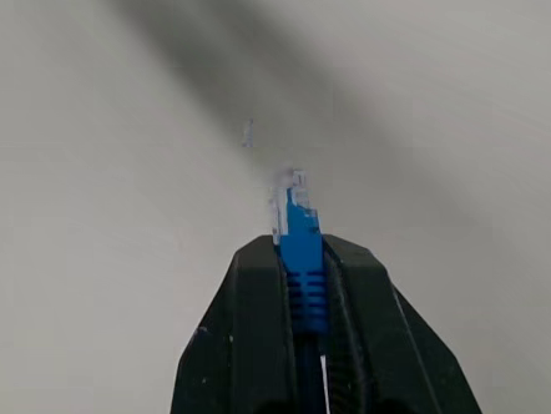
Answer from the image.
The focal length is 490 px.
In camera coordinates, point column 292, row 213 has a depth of 10 centimeters.
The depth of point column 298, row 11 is 22 centimeters.
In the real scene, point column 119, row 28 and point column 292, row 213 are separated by 17 centimeters, point to point.
